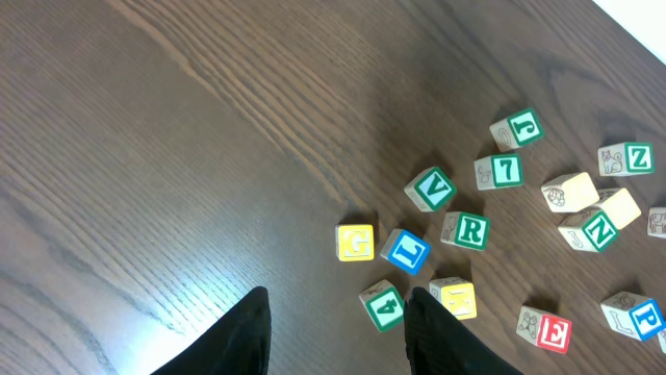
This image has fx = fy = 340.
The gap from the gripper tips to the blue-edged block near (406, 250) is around 8 inches.
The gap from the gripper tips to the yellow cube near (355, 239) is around 8 inches.
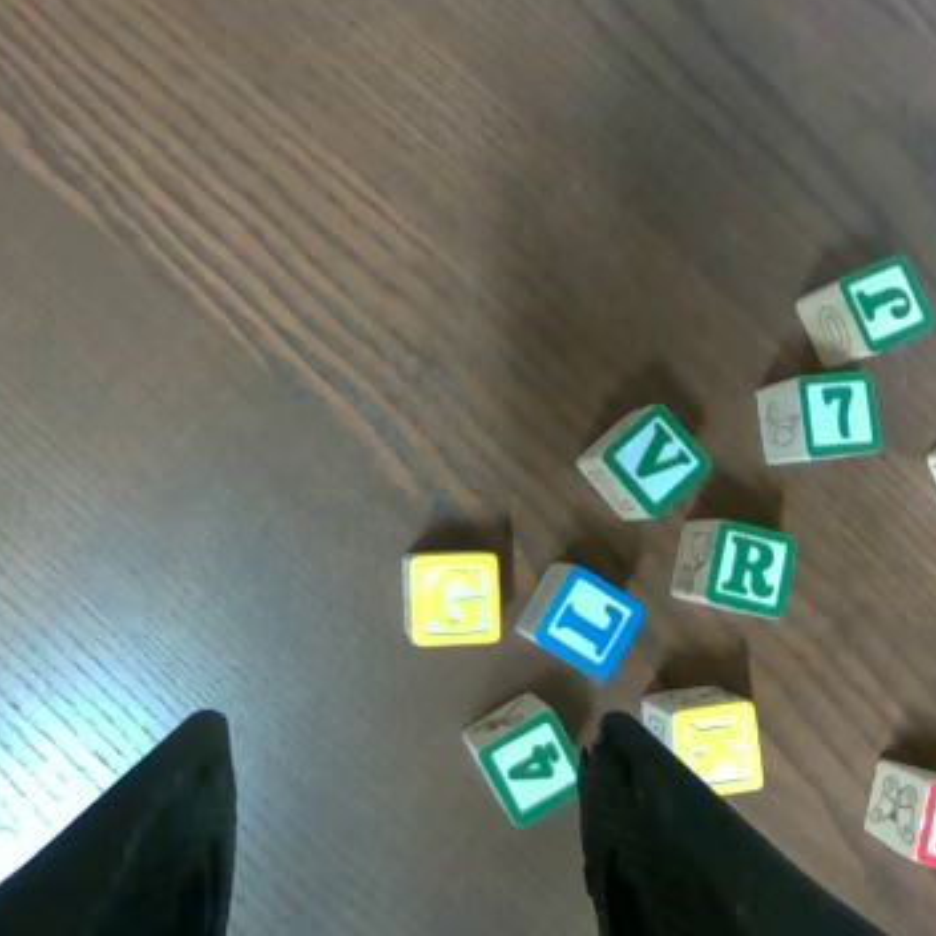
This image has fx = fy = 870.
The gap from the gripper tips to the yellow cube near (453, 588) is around 8 inches.
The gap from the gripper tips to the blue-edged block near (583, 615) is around 8 inches.
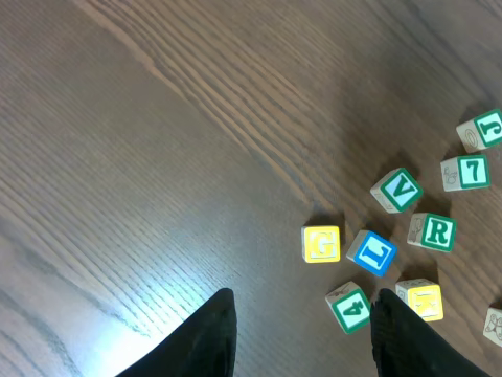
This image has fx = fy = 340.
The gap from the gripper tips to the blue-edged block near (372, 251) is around 8 inches.
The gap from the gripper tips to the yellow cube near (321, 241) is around 8 inches.
